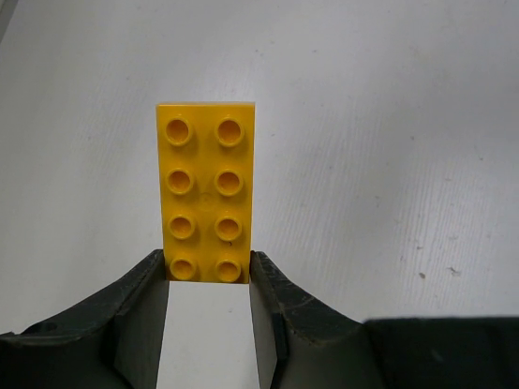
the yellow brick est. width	3.1 centimeters
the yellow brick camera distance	12.0 centimeters
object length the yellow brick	6.3 centimeters
